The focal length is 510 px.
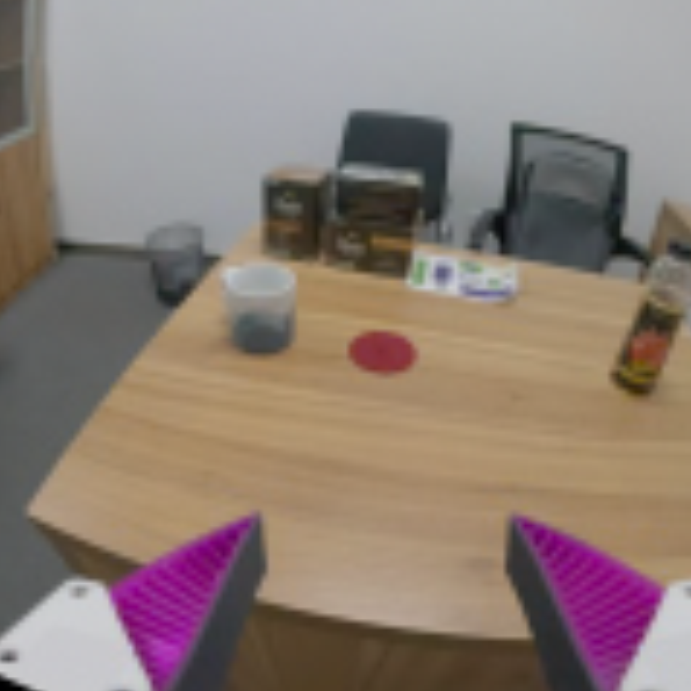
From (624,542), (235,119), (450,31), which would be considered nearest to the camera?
(624,542)

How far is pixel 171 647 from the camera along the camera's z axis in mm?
88

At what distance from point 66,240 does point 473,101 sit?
7.240 ft

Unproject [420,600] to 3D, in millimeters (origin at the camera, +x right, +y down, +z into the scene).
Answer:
(62, 226, 404)

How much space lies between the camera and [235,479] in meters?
0.509

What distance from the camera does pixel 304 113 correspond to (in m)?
1.906

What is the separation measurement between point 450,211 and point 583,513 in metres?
1.725

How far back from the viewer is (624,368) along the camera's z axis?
0.633m

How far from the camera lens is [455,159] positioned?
6.223 feet

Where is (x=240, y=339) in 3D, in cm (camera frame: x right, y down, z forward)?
(-14.1, -0.7, 67.2)

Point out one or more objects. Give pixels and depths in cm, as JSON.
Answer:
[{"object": "large wooden table", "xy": [322, 473], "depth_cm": 52.2}, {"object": "small red disc", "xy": [386, 351], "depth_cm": 69.6}, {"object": "grey container", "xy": [258, 299], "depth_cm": 62.4}]

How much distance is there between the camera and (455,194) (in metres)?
1.979

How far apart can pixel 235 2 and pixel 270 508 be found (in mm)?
1985

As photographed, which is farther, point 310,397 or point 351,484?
point 310,397

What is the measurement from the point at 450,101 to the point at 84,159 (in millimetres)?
1778

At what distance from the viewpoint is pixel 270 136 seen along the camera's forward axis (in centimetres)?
198.8

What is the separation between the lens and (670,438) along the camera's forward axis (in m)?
0.565

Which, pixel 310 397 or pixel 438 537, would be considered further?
pixel 310 397
